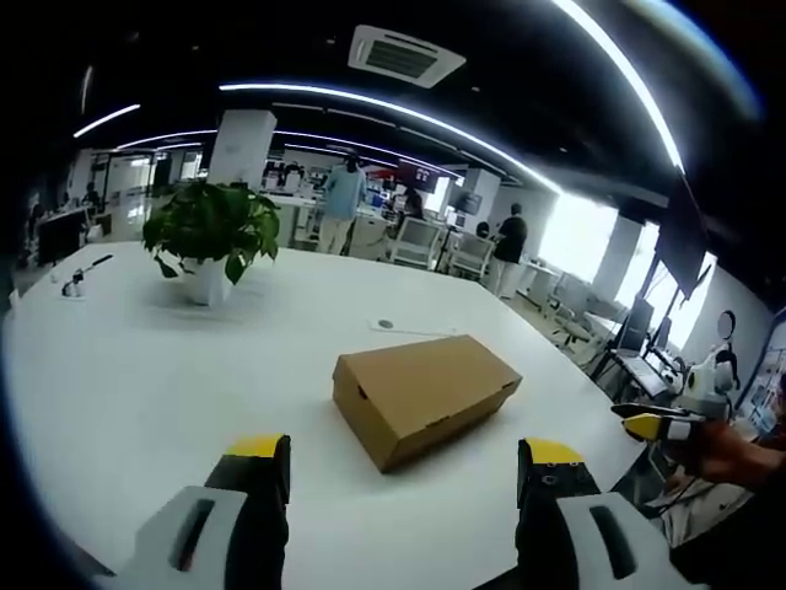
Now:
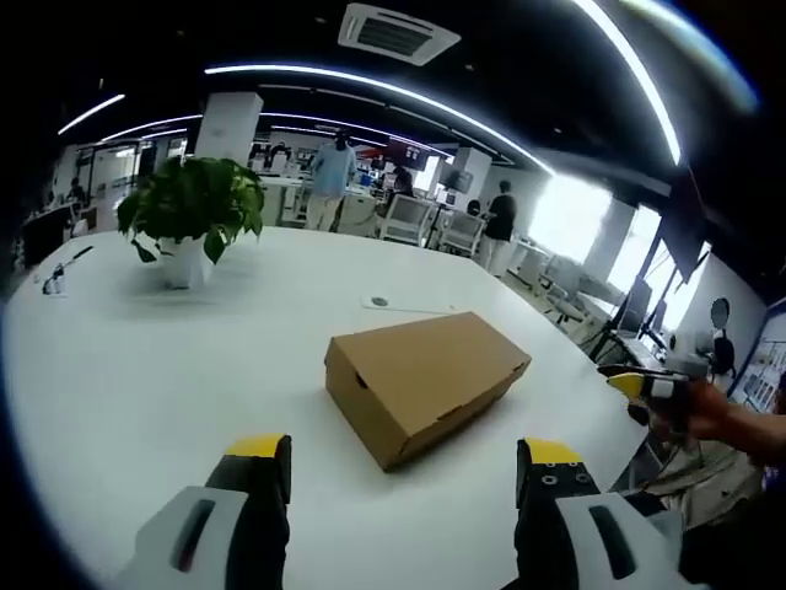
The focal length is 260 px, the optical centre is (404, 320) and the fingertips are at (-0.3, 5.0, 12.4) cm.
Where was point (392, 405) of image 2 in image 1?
[388, 413]
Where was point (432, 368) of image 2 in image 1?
[427, 383]
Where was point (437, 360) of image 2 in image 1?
[432, 377]
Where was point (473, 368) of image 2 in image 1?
[464, 383]
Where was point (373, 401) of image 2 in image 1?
[372, 410]
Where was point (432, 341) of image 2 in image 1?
[429, 360]
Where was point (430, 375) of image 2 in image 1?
[424, 390]
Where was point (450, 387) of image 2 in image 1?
[441, 400]
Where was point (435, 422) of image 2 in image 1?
[424, 428]
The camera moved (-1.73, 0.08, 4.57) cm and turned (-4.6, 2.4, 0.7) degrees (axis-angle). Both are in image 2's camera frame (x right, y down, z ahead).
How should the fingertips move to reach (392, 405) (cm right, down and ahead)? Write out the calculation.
Same point in image 1: (388, 413)
Lens distortion: too large to triangulate
Estimated depth ≈ 24.7 cm
Right of the camera ≈ -1.2 cm
Down from the camera ≈ 8.4 cm
From the fingertips = (right, down, depth) − fingertips = (-1.2, 8.4, 24.7) − (-0.3, 5.0, 12.4) = (-0.9, 3.4, 12.3) cm
Would closing now pinch that exact spot? no
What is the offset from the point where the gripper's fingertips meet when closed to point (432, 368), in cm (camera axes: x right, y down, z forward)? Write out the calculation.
Same point in image 1: (427, 383)
Lens distortion: small
With the camera's turn undone = (427, 383) rotated by (4.6, -2.4, -0.7) degrees = (416, 361)
Disparity in x = 416 − 432 = -16 px
Pixels from centre = 416 − 404 = 12 px
Depth = (focal length × move right − pixels from centre × move ahead) / disparity = (260 × (-1.73) − 12 × 4.57) / (-16) = (-449.8 − 54.84) / (-16) = -504.64 / (-16) = 31.5 cm
Right of the camera = (x − centre x) × depth / focal length = (432 − 404) × 31.5 / 260 = 3.4 cm
Down from the camera = (y − centre y) × depth / focal length = (368 − 320) × 31.5 / 260 = 5.8 cm
From the fingertips = (right, down, depth) − fingertips = (3.4, 5.8, 31.5) − (-0.3, 5.0, 12.4) = (3.7, 0.8, 19.1) cm
Would closing now pinch that exact spot? no
